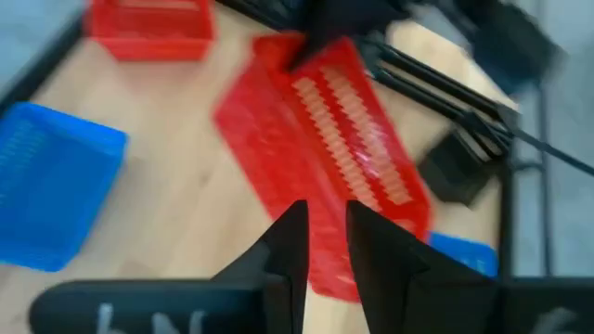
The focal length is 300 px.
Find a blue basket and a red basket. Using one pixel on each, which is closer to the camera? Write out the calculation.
Blue basket: pixel (60, 149), depth: about 36.0 cm
Red basket: pixel (147, 29), depth: about 45.5 cm
Compare the depths: 36.0 < 45.5
Closer to the camera: blue basket
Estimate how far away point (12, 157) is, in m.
0.324
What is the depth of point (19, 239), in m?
0.322
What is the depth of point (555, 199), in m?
1.683
